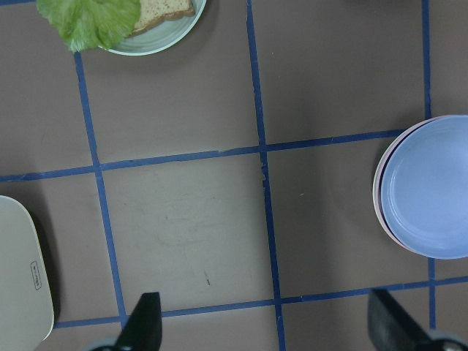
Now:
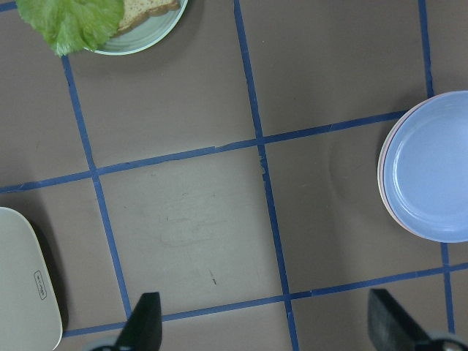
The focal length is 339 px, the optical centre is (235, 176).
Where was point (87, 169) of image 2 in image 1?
[90, 164]
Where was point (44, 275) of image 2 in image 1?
[40, 266]
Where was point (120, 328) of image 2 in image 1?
[114, 324]
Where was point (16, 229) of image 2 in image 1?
[16, 218]
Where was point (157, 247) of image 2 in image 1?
[154, 245]
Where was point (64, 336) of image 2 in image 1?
[55, 327]
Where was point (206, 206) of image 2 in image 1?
[206, 208]
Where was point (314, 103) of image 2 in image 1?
[317, 116]
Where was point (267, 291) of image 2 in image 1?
[259, 294]
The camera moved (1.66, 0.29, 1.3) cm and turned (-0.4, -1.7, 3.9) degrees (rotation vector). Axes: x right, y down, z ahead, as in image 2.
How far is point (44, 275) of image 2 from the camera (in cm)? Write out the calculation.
Match in image 1: (40, 266)
Lens distortion: small
Corrected for the turn = (40, 266) rotated by (0.4, 1.7, -3.9) degrees = (60, 275)
Disparity in x = 60 - 44 = 16 px
Pixels from centre = 60 - 235 = -175 px
Depth = (focal length * move right - pixels from centre * move ahead) / disparity = (339 * 1.66 - (-175) * 1.3) / 16 = (562.74 - (-227.5)) / 16 = 790.24 / 16 = 49.4 cm
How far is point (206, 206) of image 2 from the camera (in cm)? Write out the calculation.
Match in image 1: (206, 208)
Lens distortion: small
Corrected for the turn = (206, 208) rotated by (0.4, 1.7, -3.9) degrees = (218, 207)
Disparity in x = 218 - 206 = 12 px
Pixels from centre = 218 - 235 = -17 px
Depth = (focal length * move right - pixels from centre * move ahead) / disparity = (339 * 1.66 - (-17) * 1.3) / 12 = (562.74 - (-22.1)) / 12 = 584.84 / 12 = 48.7 cm
